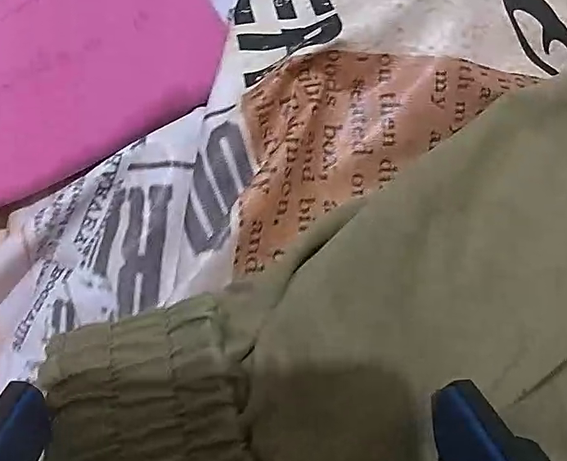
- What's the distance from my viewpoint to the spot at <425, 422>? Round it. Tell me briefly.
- The depth of the spot at <425, 422> is 10 cm.
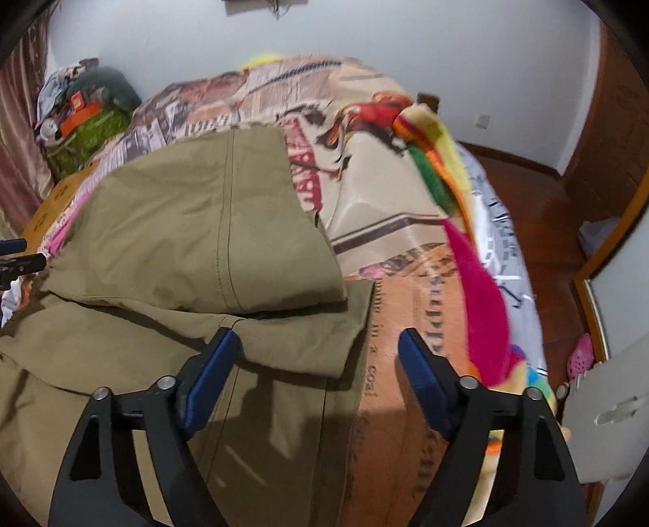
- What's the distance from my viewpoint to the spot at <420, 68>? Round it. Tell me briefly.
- The depth of the spot at <420, 68> is 93 cm.
